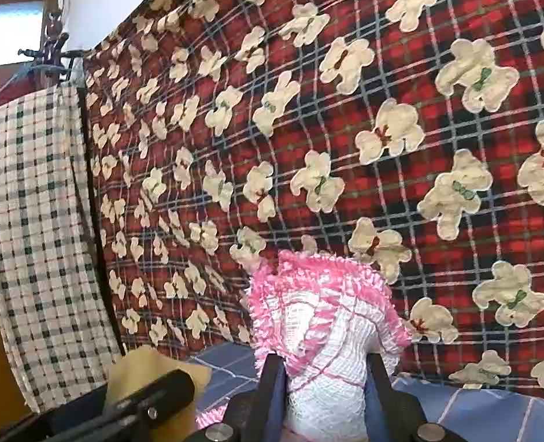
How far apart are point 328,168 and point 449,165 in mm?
135

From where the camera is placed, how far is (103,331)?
0.916m

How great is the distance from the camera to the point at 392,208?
1.114 ft

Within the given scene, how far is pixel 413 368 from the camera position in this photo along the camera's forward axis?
36.7cm

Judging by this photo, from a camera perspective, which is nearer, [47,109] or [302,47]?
[302,47]

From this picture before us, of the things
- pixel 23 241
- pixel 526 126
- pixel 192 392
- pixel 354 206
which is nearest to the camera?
pixel 192 392

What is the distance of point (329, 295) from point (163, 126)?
1.936 ft

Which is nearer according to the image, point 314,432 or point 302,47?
point 314,432

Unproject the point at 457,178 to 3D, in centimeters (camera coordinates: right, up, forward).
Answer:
(16.5, 4.3, 28.8)

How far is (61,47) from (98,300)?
0.831 metres

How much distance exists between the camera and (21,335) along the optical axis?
823 mm

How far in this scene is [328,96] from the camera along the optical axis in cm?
36.6

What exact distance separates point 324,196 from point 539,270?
23.8 cm

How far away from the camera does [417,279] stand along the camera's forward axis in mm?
338

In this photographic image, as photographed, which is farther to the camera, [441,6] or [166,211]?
[166,211]

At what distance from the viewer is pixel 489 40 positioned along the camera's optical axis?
23.8 cm

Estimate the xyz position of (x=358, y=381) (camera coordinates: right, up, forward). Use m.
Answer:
(0.026, -0.049, 0.099)

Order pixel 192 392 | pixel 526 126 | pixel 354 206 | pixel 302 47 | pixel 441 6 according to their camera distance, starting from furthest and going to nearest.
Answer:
1. pixel 302 47
2. pixel 354 206
3. pixel 441 6
4. pixel 526 126
5. pixel 192 392

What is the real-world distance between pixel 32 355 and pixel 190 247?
700 millimetres

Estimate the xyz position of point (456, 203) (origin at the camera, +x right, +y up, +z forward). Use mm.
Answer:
(167, 20, 293)

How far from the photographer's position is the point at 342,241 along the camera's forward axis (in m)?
0.390

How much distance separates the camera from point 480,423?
0.851 ft

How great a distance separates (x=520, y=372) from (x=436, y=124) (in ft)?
0.880
